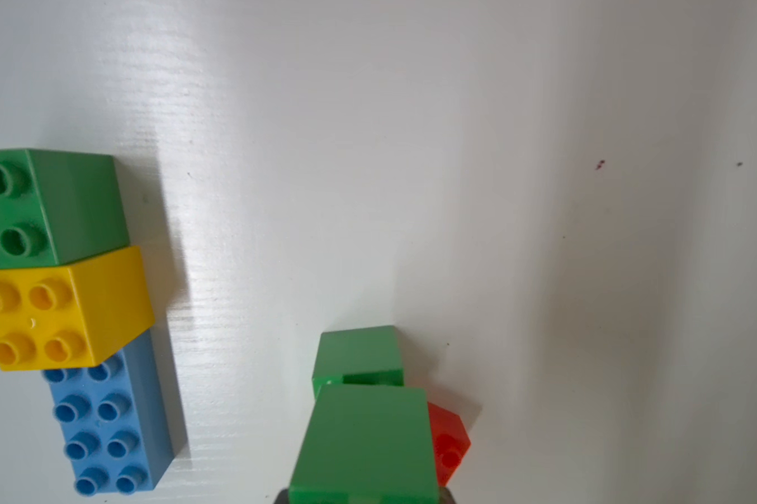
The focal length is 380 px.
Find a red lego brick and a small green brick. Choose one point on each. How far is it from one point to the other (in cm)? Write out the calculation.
Red lego brick: pixel (451, 441), depth: about 15.8 cm
Small green brick: pixel (358, 355), depth: about 14.2 cm
Difference in the image plane: about 5.3 cm
Depth difference = 15.8 - 14.2 = 1.6 cm
Distance = sqrt(difference in the image plane^2 + depth difference^2) = sqrt(5.3^2 + 1.6^2) = 5.5 cm
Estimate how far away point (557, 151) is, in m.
0.146
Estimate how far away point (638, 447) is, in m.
0.189
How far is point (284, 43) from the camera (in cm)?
13.1
